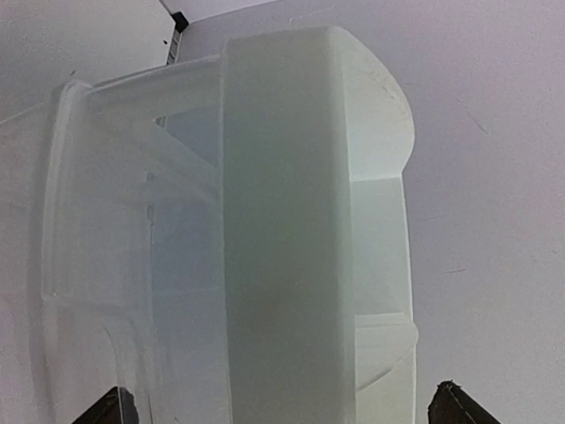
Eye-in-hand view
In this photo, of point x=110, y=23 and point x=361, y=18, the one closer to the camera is point x=110, y=23.
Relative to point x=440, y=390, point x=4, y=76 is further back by 0.126 m.
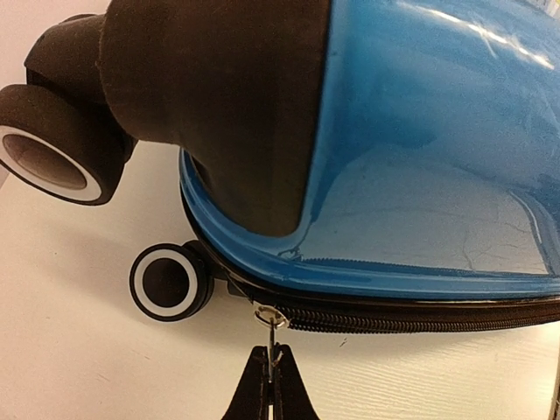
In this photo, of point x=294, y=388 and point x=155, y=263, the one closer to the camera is point x=294, y=388.
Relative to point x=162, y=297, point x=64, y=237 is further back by 0.054 m.
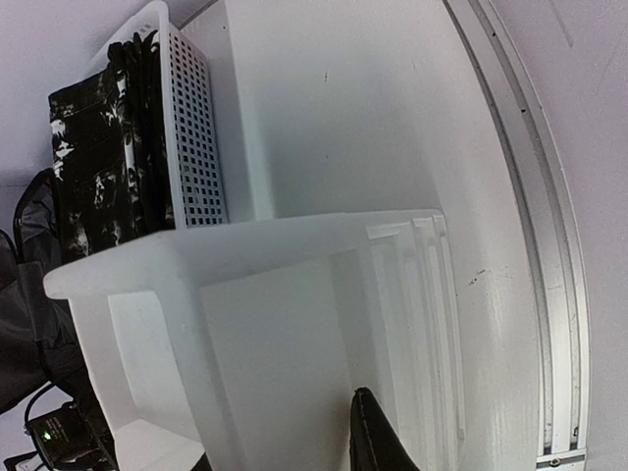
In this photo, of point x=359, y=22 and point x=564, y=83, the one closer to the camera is point x=564, y=83.
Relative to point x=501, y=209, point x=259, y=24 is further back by 0.101 m.
